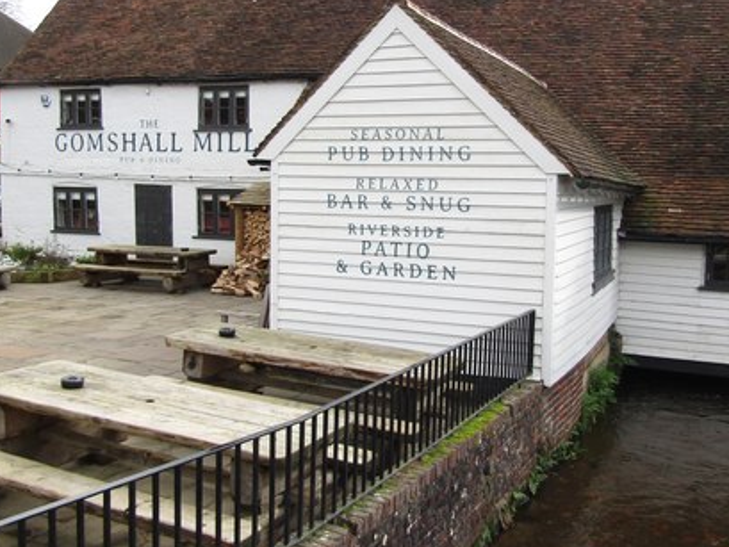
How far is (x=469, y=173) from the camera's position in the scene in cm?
846

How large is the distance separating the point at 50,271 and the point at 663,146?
13.3 meters

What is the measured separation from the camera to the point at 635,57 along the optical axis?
13.5 m

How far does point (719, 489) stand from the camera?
26.2 ft

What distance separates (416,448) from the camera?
592 centimetres

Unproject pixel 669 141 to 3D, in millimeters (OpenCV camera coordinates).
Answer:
(4826, -2088, 12290)

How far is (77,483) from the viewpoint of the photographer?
4.78m

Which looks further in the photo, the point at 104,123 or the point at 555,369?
the point at 104,123

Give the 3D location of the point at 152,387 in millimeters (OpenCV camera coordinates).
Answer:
(-1595, 856, 6031)

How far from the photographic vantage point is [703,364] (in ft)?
38.2

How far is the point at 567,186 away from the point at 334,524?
16.2 feet

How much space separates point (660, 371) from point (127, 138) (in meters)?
13.4

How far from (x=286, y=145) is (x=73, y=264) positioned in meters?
11.5

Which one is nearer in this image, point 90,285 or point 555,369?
point 555,369

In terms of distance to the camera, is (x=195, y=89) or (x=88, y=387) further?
(x=195, y=89)

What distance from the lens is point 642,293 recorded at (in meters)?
11.8

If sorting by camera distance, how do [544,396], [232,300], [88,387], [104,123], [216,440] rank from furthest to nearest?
[104,123], [232,300], [544,396], [88,387], [216,440]

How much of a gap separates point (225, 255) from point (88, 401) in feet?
43.2

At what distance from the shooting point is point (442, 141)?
855cm

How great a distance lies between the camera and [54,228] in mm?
20164

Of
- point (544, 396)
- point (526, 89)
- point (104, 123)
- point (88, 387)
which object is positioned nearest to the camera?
point (88, 387)

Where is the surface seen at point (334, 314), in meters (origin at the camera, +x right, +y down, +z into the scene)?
(-0.35, 0.48, 9.33)

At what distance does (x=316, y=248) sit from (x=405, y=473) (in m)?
4.22
